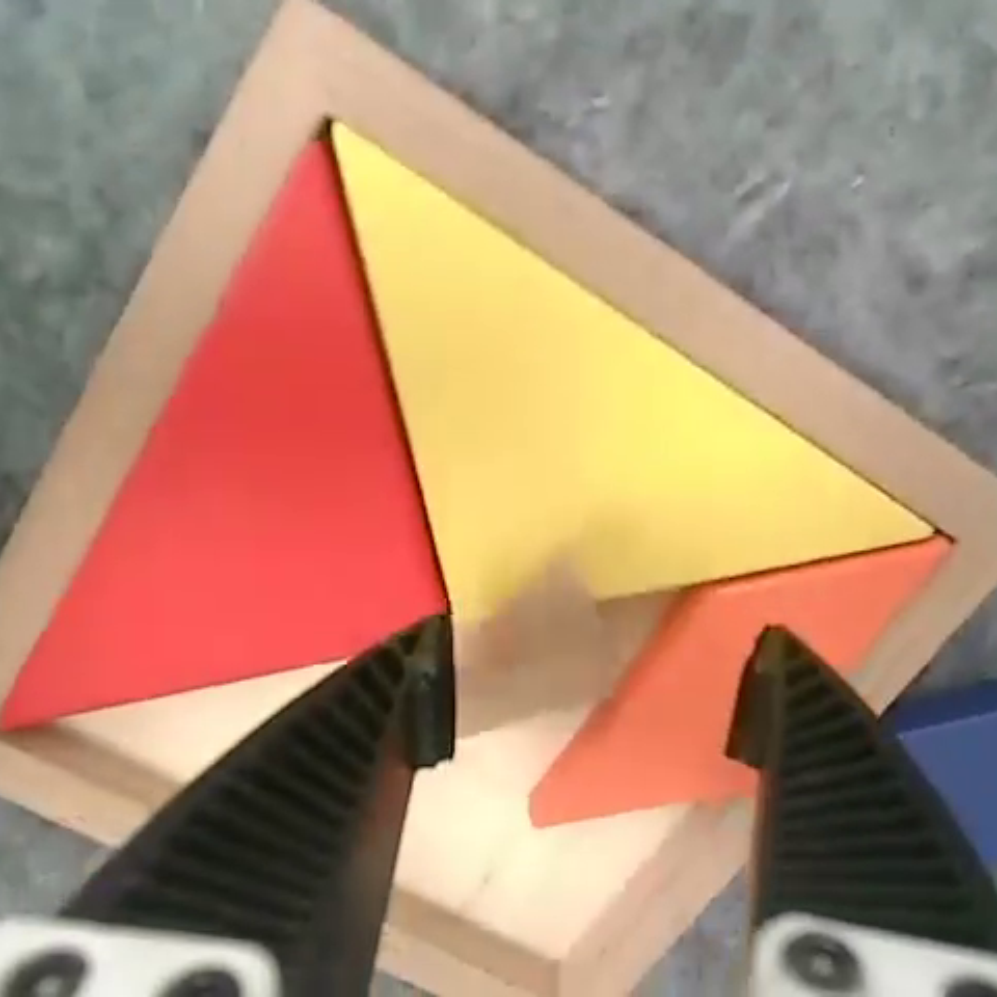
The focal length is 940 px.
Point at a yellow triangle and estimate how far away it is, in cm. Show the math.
Location: (576, 416)
Edges: (451, 599), (638, 324)
Apparent size = √((638 - 451)² + (599 - 324)²) = 333 px
Real size ≈ 4.7 cm
Distance = focal length × real size / apparent size = 940 × 4.7 / 333 = 13.3 cm
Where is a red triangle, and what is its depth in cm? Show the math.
Location: (225, 522)
Edges: (152, 429), (441, 584)
Apparent size = √((441 - 152)² + (584 - 429)²) = 328 px
Real size ≈ 4.5 cm
Distance = focal length × real size / apparent size = 940 × 4.5 / 328 = 12.9 cm
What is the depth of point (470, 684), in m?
0.14
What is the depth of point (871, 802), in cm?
9.0
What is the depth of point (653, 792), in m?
0.15
